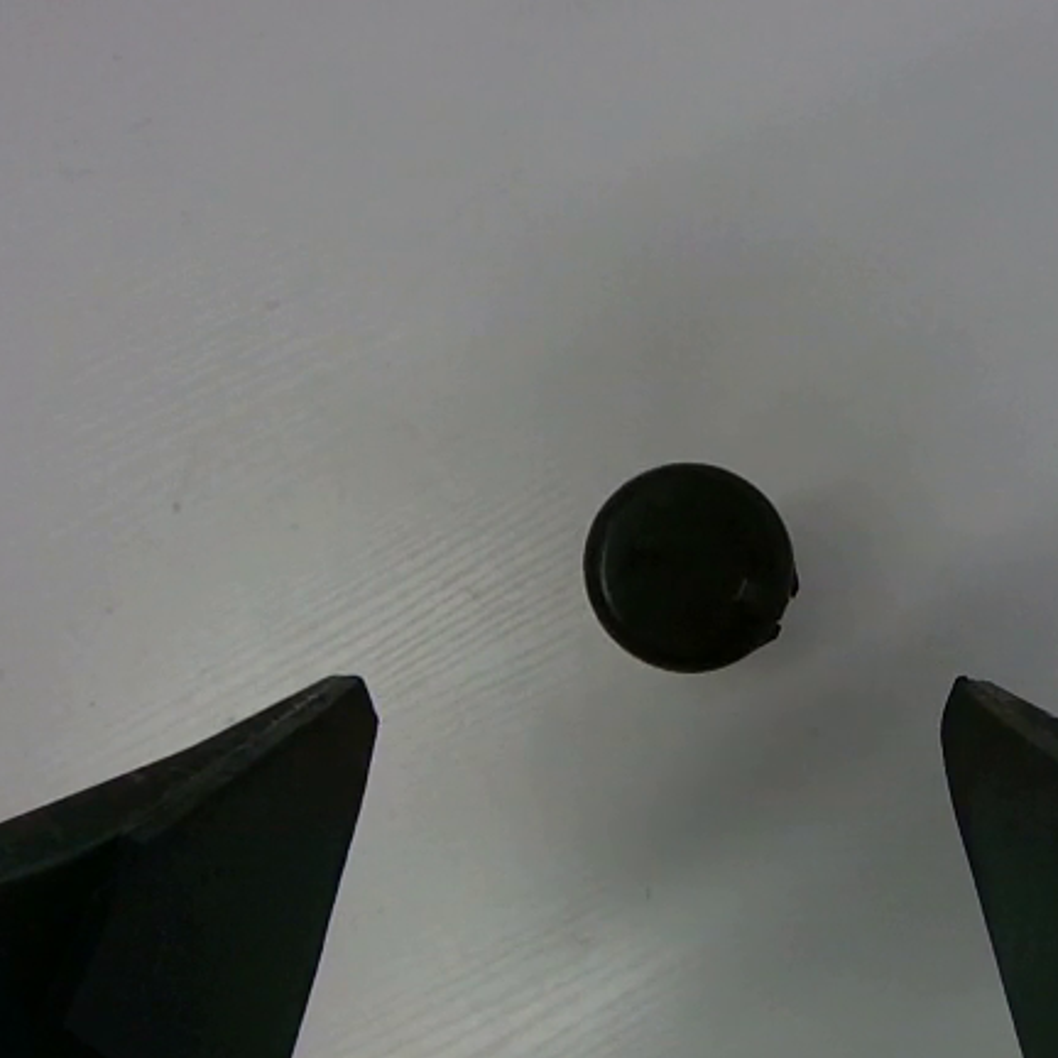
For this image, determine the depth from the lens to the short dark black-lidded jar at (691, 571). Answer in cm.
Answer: 18.4 cm
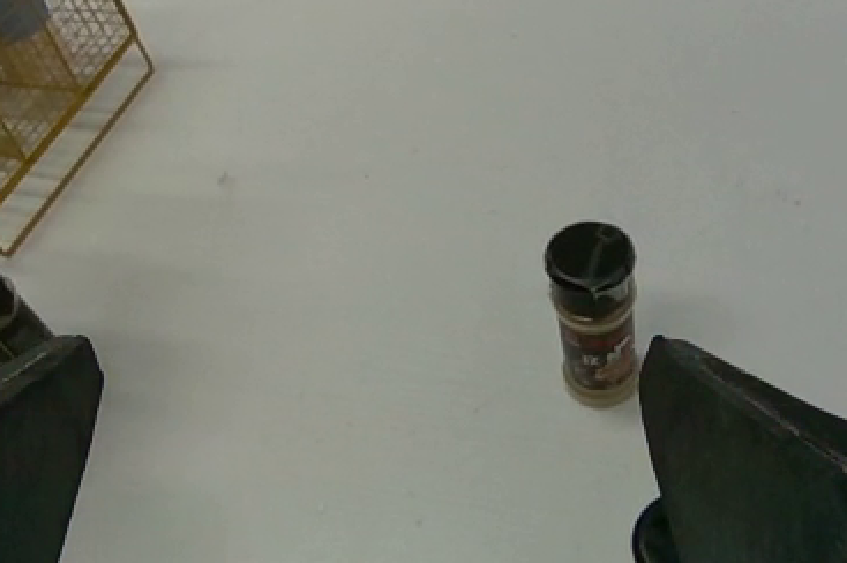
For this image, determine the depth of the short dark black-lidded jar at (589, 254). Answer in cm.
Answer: 40.8 cm
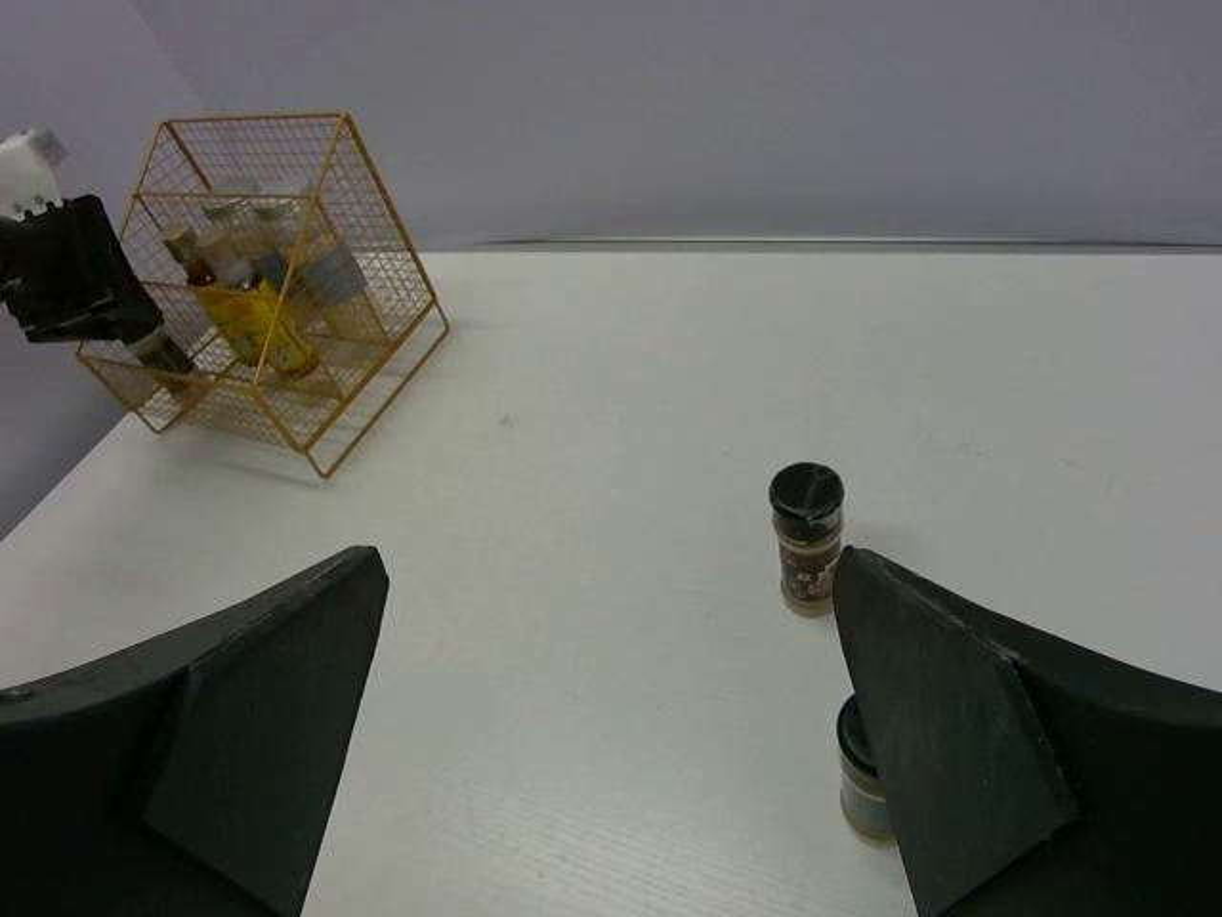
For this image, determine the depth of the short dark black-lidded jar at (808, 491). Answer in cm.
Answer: 40.9 cm
